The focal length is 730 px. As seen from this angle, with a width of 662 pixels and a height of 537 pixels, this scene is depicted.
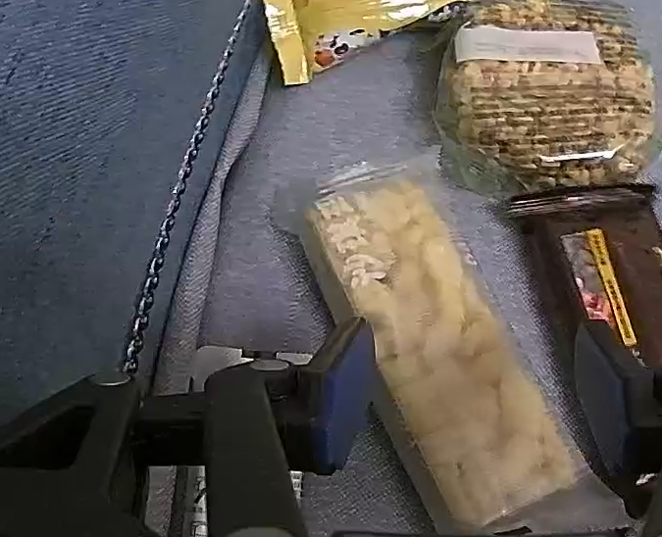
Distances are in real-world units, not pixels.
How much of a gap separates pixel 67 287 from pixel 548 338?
0.148 metres

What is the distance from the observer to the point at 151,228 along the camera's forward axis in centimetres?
18.9

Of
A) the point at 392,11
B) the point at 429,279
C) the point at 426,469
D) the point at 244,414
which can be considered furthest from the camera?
the point at 392,11

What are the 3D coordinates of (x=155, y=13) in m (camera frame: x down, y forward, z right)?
(-0.059, 0.164, -0.044)

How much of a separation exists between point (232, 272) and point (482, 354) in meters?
0.086

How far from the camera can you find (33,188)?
0.124m

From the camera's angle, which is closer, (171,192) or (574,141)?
(171,192)

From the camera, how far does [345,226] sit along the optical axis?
0.214 metres

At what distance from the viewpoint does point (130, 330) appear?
0.597ft

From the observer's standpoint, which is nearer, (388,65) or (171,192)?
(171,192)

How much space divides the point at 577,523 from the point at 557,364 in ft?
0.169

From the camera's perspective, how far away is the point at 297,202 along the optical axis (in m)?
0.248

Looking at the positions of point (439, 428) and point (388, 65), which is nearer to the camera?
point (439, 428)

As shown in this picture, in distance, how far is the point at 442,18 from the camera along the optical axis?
10.16 inches

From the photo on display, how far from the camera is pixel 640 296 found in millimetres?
214

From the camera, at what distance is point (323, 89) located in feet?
0.880

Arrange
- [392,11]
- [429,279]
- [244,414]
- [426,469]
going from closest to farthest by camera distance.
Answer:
[244,414] → [426,469] → [429,279] → [392,11]

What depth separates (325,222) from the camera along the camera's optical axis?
0.215m

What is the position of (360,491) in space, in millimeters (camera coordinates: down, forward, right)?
(64, 203, 6)

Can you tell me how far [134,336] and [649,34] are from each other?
0.784 feet

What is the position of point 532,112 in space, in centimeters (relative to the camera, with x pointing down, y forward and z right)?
(-5.2, 23.4, 6.7)

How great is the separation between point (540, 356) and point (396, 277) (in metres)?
0.056
